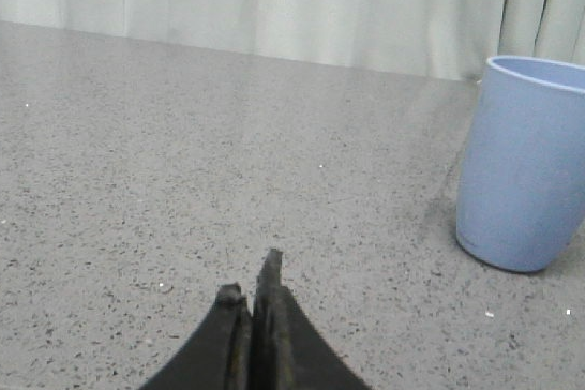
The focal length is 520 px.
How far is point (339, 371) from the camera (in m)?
0.08
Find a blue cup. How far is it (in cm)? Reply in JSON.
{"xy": [531, 167], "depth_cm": 26.3}
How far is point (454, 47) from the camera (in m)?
0.75
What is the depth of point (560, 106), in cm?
24.4
